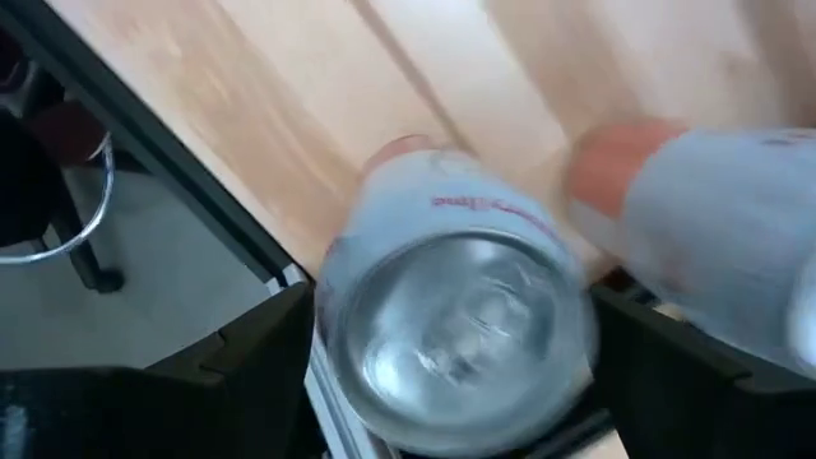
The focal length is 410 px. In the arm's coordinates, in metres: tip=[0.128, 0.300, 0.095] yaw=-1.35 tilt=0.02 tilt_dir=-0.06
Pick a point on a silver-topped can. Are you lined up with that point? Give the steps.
Silver-topped can: pixel (454, 318)
Where the gripper would land: (452, 300)
Error right in the picture ≈ -0.003 m
Error up in the picture ≈ 0.007 m, after correcting for the viewing angle (in raw pixels, the point is below the landing spot)
Picture right, in the arm's axes = (cos(yaw), sin(yaw)) = (cos(-1.35), sin(-1.35)) = (0.219, -0.976)
Picture up, in the arm's axes = (-sin(yaw), cos(yaw)) = (0.976, 0.219)
Move = error right × picture right + error up × picture up = -0.003 × (0.219, -0.976) + 0.007 × (0.976, 0.219) = (0.006, 0.004) m
New position = tip + move = (0.128, 0.300) + (0.006, 0.004) = (0.134, 0.304) m
Length of the move = √(0.006² + 0.004²) = 0.007 m
Lined up (within 0.02 m)? 0.007 < 0.02, so yes
